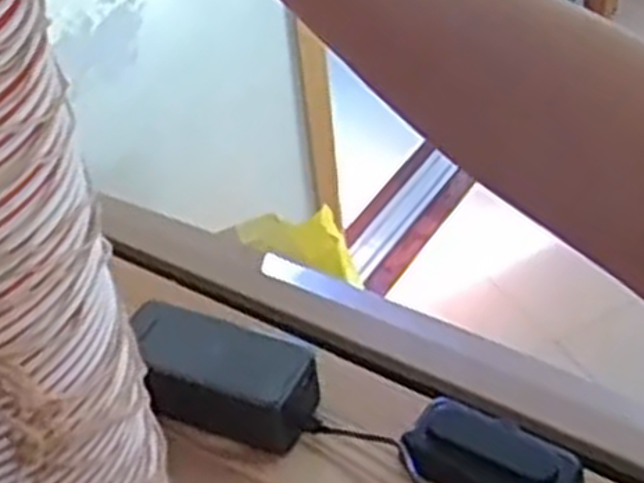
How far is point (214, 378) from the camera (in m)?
0.644
